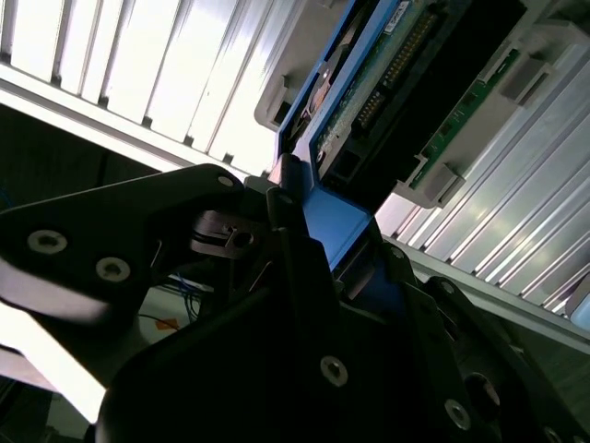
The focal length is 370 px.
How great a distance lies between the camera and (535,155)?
0.356 meters

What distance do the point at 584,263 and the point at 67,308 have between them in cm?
53.3

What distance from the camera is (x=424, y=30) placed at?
114mm

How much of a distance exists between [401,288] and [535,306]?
0.471m

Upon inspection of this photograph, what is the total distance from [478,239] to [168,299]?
1198mm

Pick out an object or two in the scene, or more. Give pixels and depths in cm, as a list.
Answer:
- disk (407, 74): 11.9 cm

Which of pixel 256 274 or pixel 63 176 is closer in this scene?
pixel 256 274

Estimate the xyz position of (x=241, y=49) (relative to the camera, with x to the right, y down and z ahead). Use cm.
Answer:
(-4.4, -14.2, 30.2)

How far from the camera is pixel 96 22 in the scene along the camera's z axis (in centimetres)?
28.9

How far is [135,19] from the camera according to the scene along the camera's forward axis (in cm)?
28.8

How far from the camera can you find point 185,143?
345 mm

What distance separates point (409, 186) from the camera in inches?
13.33

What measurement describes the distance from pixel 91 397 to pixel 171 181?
0.186 ft

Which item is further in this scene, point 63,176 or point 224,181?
point 63,176

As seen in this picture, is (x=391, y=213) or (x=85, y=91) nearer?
(x=85, y=91)

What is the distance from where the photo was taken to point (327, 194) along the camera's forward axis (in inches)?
5.18

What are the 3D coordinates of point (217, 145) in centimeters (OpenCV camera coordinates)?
(-7.3, -7.1, 34.6)

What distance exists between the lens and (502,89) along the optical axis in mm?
315
